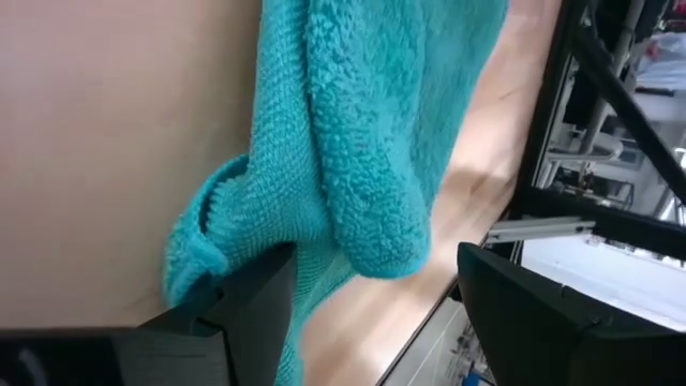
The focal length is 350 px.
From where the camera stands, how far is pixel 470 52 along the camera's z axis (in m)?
0.15

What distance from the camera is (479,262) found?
8.9 centimetres

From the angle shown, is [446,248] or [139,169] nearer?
[139,169]

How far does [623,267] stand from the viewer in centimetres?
305.5

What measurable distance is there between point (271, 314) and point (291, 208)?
3.0 cm

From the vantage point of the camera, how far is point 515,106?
0.36m

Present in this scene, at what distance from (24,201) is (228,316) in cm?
4.5

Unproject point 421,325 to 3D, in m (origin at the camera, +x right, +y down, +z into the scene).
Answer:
(0.070, 0.119, 0.320)

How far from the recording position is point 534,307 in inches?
2.69

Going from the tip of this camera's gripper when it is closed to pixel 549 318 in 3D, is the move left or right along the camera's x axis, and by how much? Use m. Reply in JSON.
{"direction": "right", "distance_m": 0.028}

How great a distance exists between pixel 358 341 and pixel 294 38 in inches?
7.22

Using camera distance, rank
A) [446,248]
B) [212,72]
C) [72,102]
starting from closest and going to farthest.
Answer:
[72,102]
[212,72]
[446,248]

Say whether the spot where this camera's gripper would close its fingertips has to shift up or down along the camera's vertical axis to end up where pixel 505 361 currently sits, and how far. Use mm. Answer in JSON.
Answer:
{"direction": "down", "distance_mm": 19}

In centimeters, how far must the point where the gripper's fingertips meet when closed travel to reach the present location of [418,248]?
1.4

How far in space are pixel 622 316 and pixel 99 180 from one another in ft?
0.35

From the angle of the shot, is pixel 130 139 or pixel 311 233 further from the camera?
pixel 311 233

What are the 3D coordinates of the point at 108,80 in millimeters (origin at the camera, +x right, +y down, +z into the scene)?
(-48, -23, 69)

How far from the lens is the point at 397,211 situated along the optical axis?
10.5 cm

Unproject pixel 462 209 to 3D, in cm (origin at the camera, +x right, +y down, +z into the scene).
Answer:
(10.5, 1.2, 31.3)

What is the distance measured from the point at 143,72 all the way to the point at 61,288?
50 millimetres

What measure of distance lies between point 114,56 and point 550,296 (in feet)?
0.33

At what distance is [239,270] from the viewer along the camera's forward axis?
3.26 inches

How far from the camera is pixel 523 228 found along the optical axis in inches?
18.02

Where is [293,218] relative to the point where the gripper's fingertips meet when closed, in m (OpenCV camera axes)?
(-0.025, -0.013, -0.010)

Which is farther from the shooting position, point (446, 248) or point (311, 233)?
point (446, 248)

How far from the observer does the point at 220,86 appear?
0.292 feet

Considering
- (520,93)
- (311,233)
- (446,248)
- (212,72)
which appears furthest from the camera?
(520,93)
